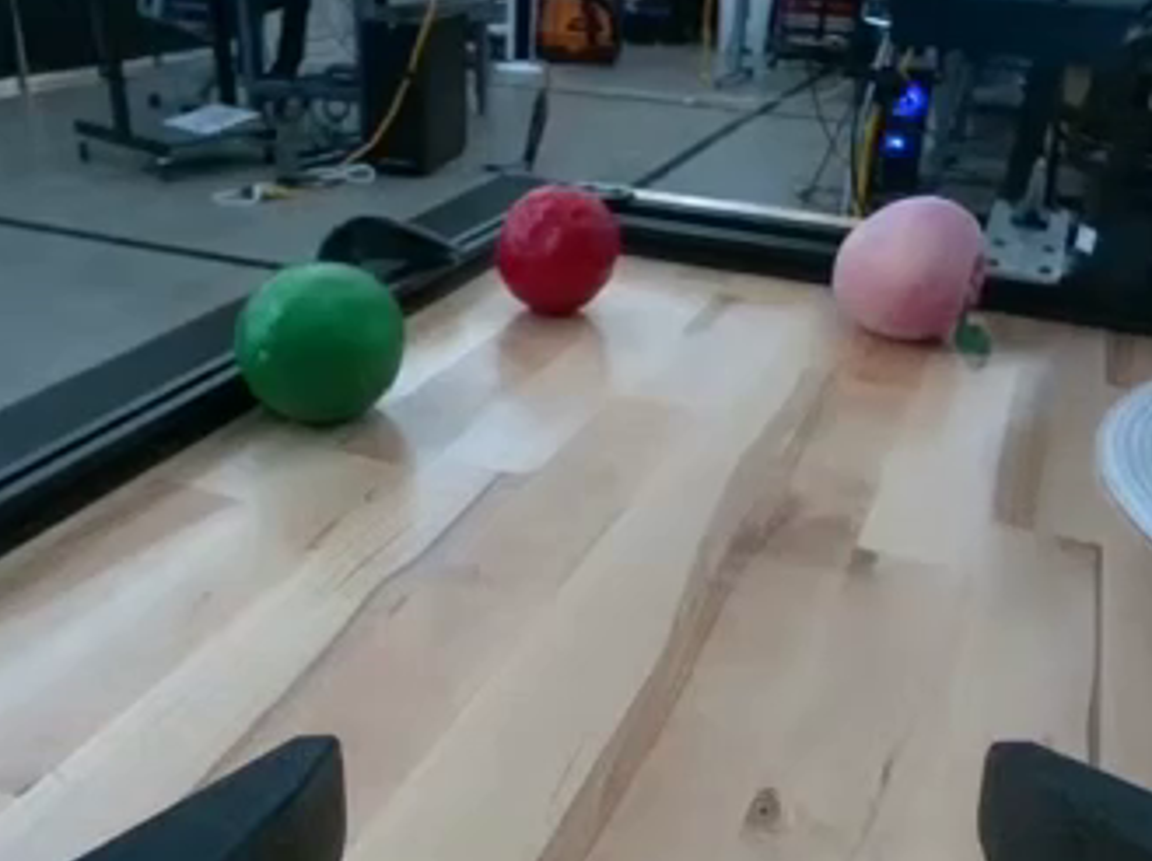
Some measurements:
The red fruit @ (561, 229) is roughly 7 centimeters across.
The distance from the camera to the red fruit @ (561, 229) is 60 centimeters.
